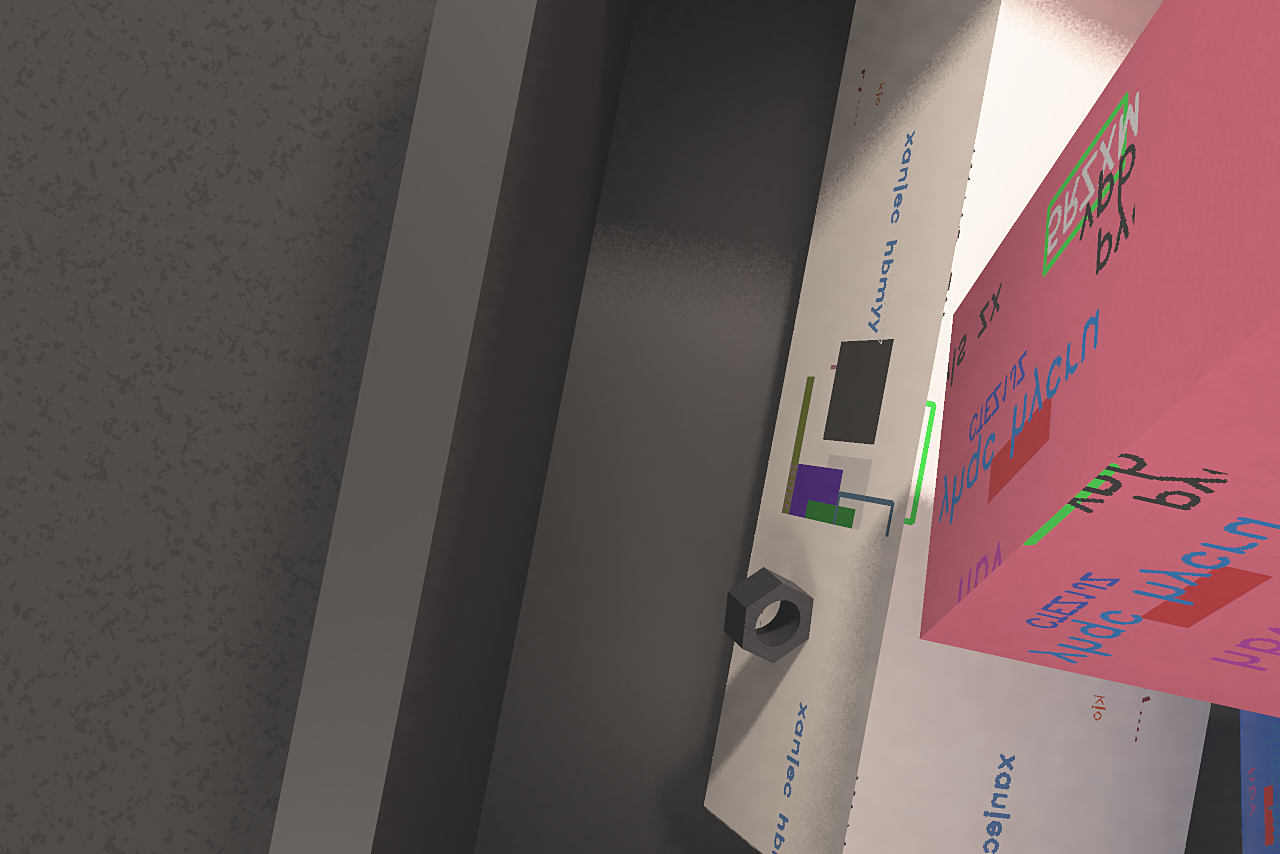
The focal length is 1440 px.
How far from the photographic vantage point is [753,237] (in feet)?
1.21

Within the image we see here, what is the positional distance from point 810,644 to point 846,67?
0.14m

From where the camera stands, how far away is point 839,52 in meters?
0.37

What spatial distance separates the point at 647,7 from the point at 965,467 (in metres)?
0.20

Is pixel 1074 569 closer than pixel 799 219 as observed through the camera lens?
Yes

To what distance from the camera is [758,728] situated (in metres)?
0.32

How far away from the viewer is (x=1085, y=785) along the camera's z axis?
0.29 m

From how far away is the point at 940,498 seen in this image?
0.730ft

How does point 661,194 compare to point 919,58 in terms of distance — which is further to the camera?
point 661,194

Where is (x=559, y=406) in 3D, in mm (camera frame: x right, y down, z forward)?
(-21, -5, 366)

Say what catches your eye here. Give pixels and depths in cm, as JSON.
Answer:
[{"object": "nut", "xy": [780, 627], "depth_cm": 30.5}]

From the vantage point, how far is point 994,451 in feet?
0.65

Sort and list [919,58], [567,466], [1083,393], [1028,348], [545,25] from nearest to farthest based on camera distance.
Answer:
1. [1083,393]
2. [1028,348]
3. [545,25]
4. [919,58]
5. [567,466]

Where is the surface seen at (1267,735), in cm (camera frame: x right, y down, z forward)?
(11.4, 5.6, 26.2)

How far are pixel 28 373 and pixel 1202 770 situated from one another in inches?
12.49

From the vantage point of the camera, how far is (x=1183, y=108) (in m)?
0.16

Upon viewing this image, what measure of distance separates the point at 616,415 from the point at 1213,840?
0.18 metres

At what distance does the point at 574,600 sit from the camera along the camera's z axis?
366mm
